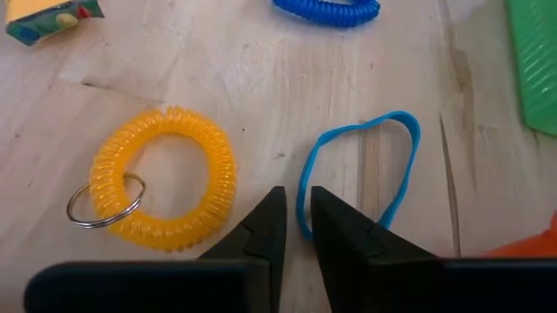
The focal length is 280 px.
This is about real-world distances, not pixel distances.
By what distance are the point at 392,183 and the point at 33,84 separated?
6.04 inches

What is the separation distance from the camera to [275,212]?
8.2cm

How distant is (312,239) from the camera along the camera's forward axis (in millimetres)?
107

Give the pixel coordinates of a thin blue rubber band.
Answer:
(357,169)

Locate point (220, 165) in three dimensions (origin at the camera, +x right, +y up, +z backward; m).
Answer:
(-0.021, -0.004, -0.106)

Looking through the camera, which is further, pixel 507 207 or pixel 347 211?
pixel 507 207

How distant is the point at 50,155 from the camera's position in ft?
0.337

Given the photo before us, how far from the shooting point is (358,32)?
15.5 centimetres

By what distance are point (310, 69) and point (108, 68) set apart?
0.091 m

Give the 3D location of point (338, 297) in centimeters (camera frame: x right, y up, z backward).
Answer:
(1.7, -3.9, -7.8)

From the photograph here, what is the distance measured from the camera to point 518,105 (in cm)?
15.6

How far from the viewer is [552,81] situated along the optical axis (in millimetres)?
136

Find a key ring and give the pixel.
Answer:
[165, 178]

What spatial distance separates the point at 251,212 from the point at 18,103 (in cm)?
10.2

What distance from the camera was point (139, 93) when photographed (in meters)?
0.118

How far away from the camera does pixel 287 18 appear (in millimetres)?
150

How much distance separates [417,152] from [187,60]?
0.114 meters

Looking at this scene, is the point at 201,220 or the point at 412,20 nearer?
the point at 201,220

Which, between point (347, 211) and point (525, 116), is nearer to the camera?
point (347, 211)
